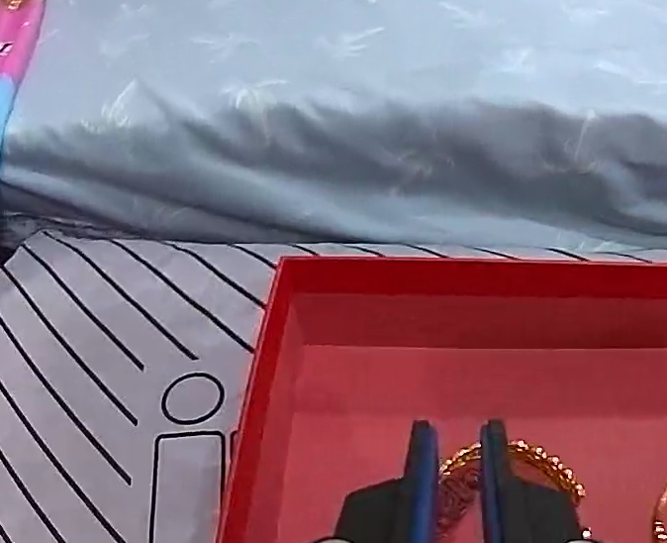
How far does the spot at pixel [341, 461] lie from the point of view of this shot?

Approximately 0.209 m.

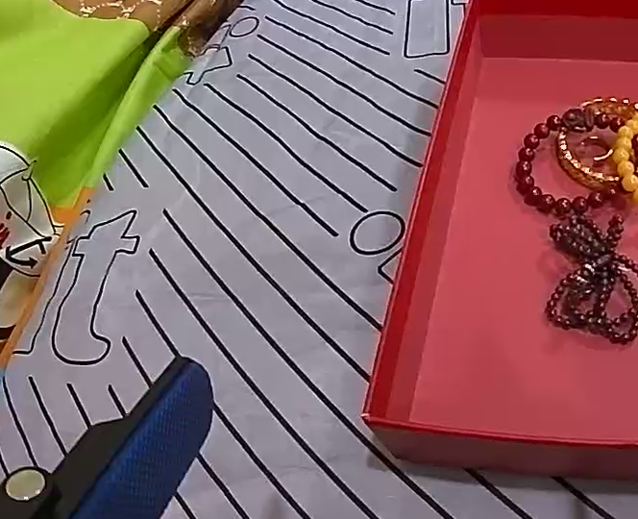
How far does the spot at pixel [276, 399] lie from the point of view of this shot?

Approximately 0.242 m.

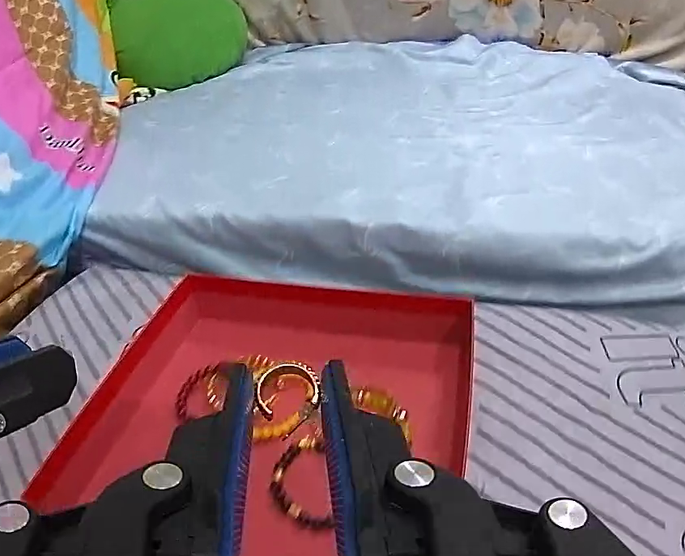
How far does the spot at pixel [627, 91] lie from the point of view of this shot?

Approximately 0.867 m.

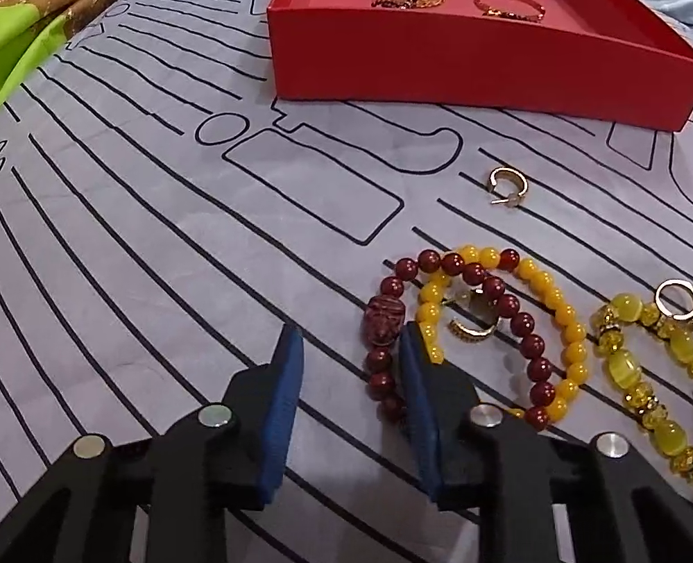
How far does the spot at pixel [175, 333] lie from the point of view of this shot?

Approximately 0.132 m.

